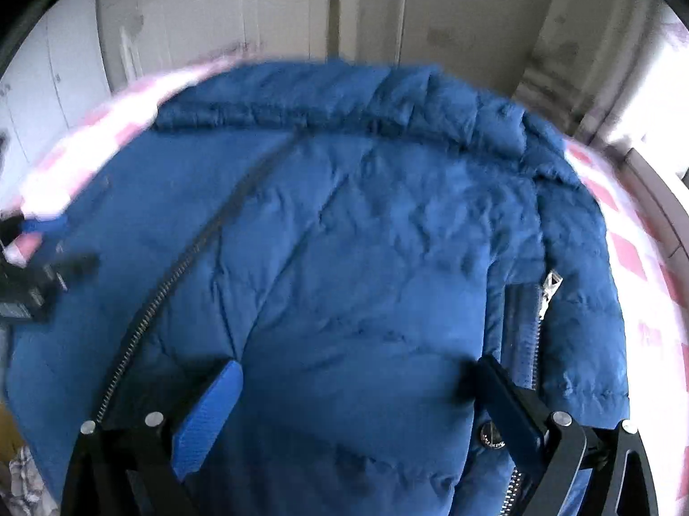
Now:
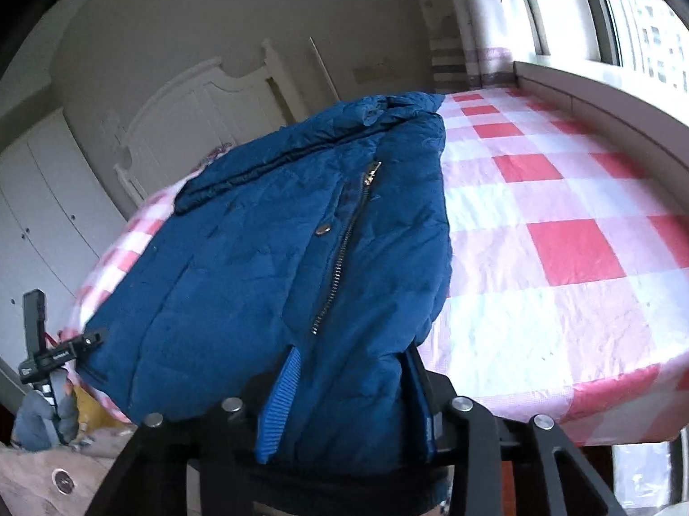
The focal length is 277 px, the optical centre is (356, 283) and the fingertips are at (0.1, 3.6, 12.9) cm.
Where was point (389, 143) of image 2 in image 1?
[559, 232]
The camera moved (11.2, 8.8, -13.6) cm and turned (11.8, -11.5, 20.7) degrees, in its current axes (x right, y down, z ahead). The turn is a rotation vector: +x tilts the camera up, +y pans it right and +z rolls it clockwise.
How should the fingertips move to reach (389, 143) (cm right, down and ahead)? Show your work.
In image 1: (559, 232)
Lens distortion: too large to triangulate
Depth ≈ 26.5 cm
Right of the camera ≈ 3.4 cm
Down from the camera ≈ -14.8 cm
From the fingertips = (right, down, depth) − fingertips = (3.4, -14.8, 26.5) − (0.1, 3.6, 12.9) = (3.3, -18.4, 13.6) cm
Between the fingers? no
